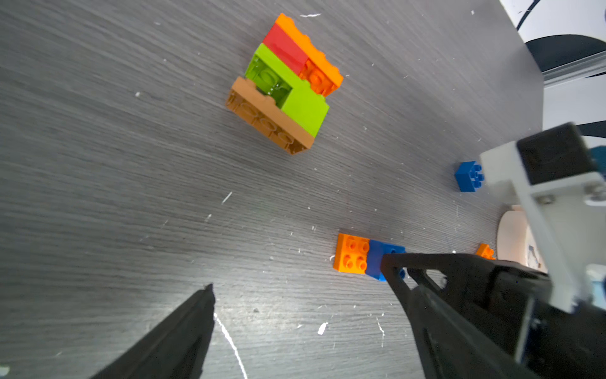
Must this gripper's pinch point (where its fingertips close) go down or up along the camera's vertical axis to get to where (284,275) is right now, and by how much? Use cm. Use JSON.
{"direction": "down", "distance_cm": 2.1}

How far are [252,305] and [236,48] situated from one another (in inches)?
7.30

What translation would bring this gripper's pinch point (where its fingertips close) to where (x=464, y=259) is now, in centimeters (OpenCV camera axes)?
(9.1, -0.9, 2.7)

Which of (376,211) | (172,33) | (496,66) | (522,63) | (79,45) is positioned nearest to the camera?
(79,45)

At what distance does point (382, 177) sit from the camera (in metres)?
0.239

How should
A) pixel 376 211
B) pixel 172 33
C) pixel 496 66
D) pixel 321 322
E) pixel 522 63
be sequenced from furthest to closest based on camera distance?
1. pixel 522 63
2. pixel 496 66
3. pixel 376 211
4. pixel 321 322
5. pixel 172 33

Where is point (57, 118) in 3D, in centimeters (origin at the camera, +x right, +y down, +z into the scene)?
(-13.5, -3.2, 11.4)

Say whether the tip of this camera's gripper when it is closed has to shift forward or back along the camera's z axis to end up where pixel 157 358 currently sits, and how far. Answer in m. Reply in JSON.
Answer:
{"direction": "back", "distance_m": 0.029}

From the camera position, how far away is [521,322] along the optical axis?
0.314 ft

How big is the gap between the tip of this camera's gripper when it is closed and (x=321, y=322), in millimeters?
117

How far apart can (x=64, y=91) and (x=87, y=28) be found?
0.037 meters

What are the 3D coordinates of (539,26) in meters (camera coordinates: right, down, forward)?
(0.572, -0.360, 0.517)

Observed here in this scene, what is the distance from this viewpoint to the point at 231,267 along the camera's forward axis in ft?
0.507

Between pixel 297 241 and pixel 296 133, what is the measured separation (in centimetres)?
8.6

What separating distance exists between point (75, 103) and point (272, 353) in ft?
0.663

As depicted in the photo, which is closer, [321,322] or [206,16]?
[206,16]

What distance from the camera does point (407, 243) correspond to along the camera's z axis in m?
0.255

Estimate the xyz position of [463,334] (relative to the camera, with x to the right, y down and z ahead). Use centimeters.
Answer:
(4.7, 4.2, 6.3)

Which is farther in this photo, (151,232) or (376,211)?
(376,211)

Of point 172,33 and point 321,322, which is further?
point 321,322

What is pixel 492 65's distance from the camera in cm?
41.0

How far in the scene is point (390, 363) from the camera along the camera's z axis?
23.1 centimetres

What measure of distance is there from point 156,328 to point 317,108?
146 millimetres

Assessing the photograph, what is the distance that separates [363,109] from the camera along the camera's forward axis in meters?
0.229

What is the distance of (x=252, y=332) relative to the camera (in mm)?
160

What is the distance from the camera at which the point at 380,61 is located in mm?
247

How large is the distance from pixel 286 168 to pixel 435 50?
0.969 ft
